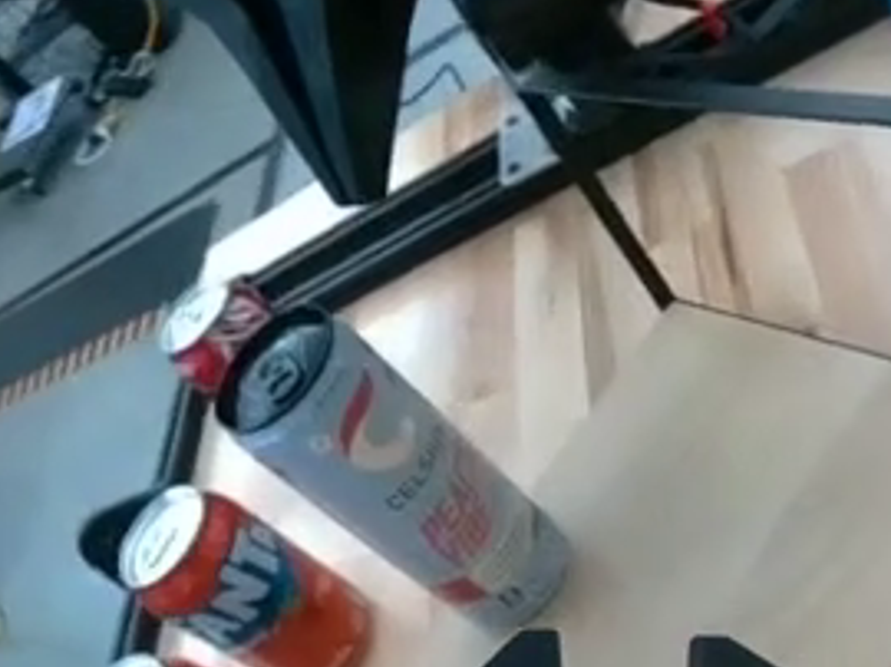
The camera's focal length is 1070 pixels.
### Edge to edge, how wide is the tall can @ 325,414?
around 0.052 m

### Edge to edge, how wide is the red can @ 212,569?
around 0.061 m

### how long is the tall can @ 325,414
around 0.157 m

